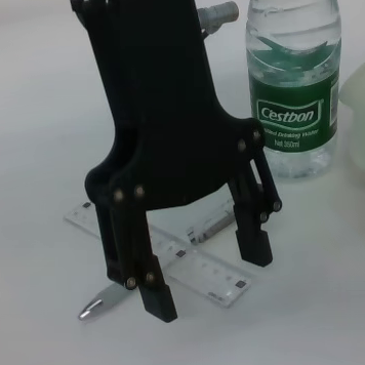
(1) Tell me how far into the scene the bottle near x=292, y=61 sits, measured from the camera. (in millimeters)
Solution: I'd say 378 millimeters.
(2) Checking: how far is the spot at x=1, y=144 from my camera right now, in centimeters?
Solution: I'd estimate 52.8 centimeters.
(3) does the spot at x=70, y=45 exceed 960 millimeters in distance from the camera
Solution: nope
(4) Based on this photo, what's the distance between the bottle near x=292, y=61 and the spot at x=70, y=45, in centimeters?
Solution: Just about 32.6 centimeters.
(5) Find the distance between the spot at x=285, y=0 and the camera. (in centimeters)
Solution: I'd estimate 36.5 centimeters.
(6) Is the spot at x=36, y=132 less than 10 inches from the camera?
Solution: nope
